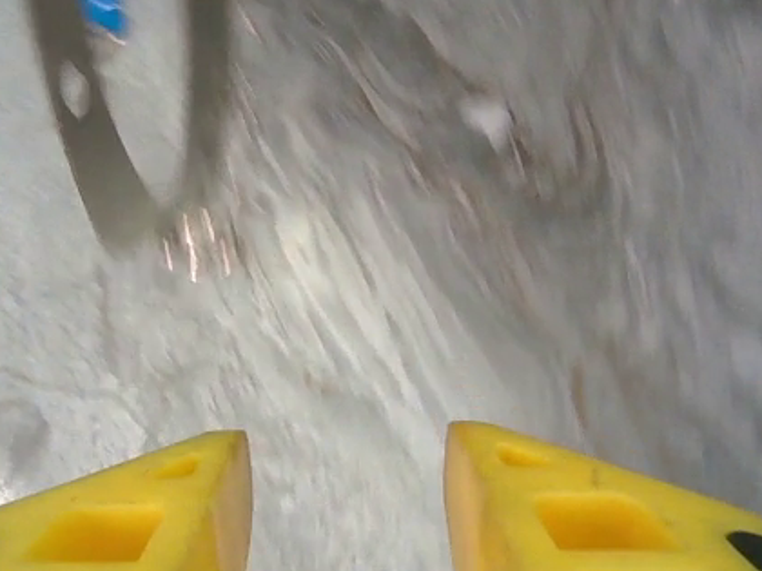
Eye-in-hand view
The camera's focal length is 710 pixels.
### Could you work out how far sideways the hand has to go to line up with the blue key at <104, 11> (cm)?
Left by 11.5 centimetres

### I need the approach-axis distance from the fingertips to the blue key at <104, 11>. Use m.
0.278 metres

